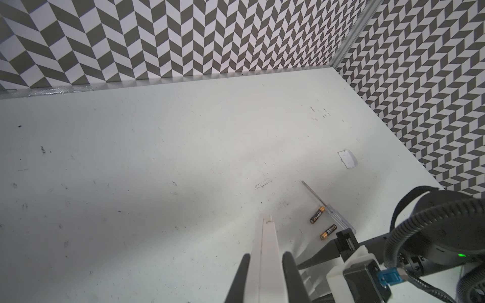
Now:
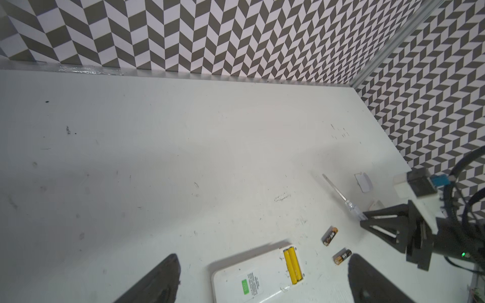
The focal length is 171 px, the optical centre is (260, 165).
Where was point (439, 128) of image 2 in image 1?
[422, 94]
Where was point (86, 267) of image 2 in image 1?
[72, 271]
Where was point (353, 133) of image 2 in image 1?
[334, 112]
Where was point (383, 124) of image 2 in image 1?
[368, 99]
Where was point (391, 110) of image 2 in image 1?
[374, 83]
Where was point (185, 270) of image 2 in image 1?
[169, 263]
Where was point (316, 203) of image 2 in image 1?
[298, 185]
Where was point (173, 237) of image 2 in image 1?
[155, 235]
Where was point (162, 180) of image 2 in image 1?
[140, 184]
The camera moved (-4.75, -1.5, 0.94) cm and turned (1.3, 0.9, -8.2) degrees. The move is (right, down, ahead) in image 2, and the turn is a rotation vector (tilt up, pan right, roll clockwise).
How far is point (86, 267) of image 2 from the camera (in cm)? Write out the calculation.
Same point in image 1: (72, 271)
Lens distortion: small, but non-square pixels can throw off triangulation
Estimated depth ≈ 17.7 cm
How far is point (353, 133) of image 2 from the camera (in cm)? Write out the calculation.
Same point in image 1: (334, 112)
Lens distortion: small
Corrected for the turn = (334, 112) rotated by (-1.3, -0.9, 8.2) degrees = (337, 127)
Shift in x = 337 - 353 = -16 px
Pixels from centre = 337 - 260 = 77 px
Depth = (focal length × move right - pixels from centre × move ahead) / shift = (171 × (-4.75) - 77 × 0.94) / (-16) = (-812.25 - 72.38) / (-16) = -884.63 / (-16) = 55.3 cm
